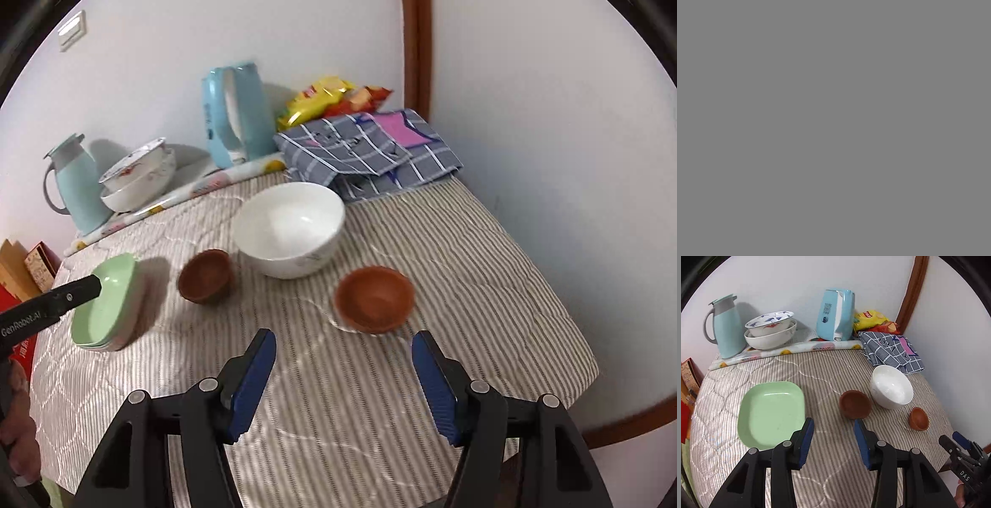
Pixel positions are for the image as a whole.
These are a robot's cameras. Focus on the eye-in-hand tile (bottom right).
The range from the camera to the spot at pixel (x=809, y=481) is 168 mm.
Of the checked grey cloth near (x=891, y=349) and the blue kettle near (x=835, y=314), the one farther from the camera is the checked grey cloth.
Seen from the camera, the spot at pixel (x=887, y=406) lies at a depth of 251 mm.
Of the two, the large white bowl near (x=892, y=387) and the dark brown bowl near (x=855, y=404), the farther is the large white bowl.
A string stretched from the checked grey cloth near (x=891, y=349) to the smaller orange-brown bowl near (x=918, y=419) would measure 271 mm.
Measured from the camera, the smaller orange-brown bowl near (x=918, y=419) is 266 mm away.
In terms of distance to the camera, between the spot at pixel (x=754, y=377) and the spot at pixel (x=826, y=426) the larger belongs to the spot at pixel (x=754, y=377).
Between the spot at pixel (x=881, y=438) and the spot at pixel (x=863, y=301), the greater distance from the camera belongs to the spot at pixel (x=863, y=301).
